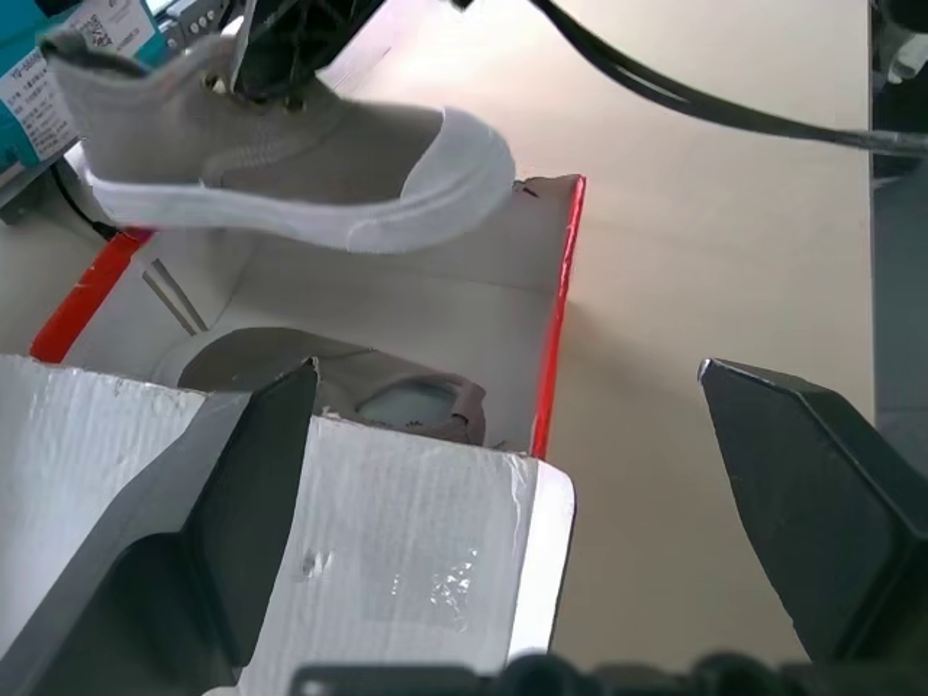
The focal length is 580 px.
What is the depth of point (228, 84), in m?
0.205
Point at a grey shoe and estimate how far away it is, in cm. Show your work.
Position in the image: (197, 163)
Edge pixels: (74, 118), (513, 171)
Size in the image = √((513 - 74)² + (171 - 118)²) = 442 px
True size ≈ 15.9 cm
Distance from the camera = focal length · true size / size in the image = 580 · 15.9 / 442 = 20.9 cm
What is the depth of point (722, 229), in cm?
33.9
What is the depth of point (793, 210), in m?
0.343
